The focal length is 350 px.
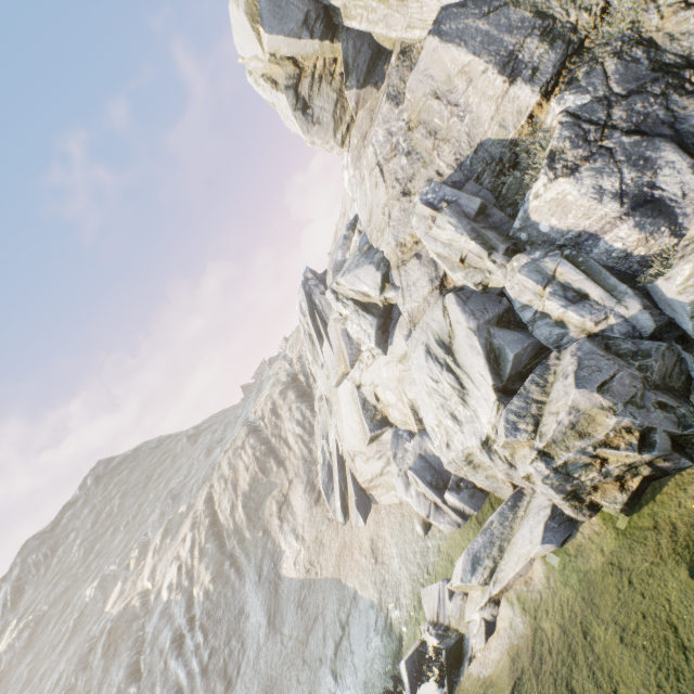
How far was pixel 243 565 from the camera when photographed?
27938 millimetres

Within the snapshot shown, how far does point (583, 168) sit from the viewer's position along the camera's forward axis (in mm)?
8695

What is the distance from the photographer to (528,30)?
386 inches

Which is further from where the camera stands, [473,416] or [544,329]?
[473,416]

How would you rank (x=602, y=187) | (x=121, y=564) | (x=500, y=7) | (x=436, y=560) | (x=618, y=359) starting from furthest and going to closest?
(x=121, y=564) → (x=436, y=560) → (x=500, y=7) → (x=602, y=187) → (x=618, y=359)

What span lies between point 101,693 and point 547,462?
42896 millimetres

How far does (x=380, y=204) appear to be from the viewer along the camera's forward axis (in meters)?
16.0

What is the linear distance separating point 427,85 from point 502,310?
868 cm

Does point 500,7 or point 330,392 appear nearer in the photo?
point 500,7

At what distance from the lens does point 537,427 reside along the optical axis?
8.01 metres

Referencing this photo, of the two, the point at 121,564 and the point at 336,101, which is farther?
the point at 121,564

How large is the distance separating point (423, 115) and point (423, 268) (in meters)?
5.69

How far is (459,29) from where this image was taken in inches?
435

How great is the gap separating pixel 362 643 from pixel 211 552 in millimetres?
22379

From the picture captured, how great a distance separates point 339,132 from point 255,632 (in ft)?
101

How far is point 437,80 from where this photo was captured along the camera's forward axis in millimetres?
12102

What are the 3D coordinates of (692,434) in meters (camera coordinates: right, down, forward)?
(6.41, 1.62, 6.44)

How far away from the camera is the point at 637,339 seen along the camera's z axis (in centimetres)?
775

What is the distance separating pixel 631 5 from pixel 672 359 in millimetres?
8360

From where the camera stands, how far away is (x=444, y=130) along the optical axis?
12547mm

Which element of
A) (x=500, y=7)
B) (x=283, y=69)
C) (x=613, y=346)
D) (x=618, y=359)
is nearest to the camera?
(x=618, y=359)

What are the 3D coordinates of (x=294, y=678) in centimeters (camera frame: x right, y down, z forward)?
(-266, 1678, 1758)

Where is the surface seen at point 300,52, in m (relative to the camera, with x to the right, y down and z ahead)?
(-2.13, -13.59, 16.02)
